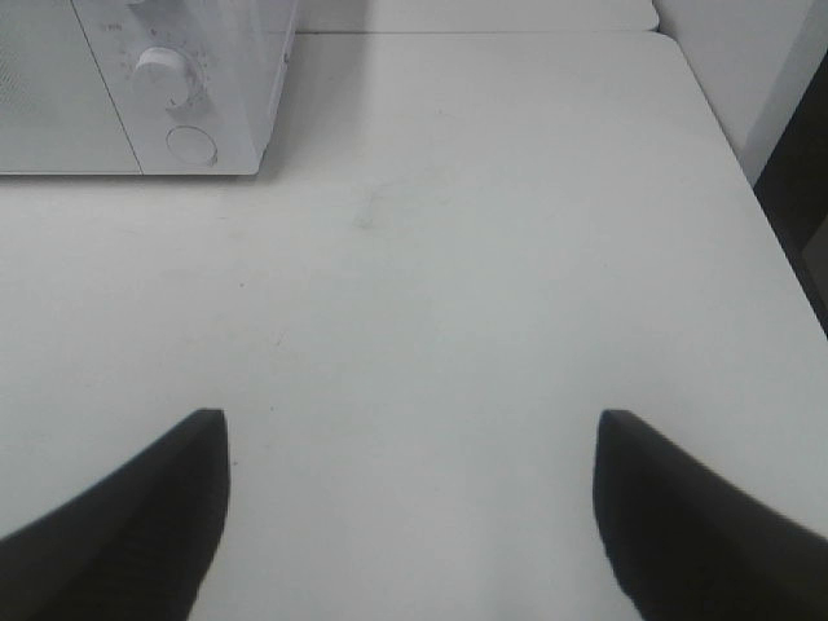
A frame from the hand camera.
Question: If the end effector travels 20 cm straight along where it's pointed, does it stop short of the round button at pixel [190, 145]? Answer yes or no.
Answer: yes

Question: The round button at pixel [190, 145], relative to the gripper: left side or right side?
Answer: left

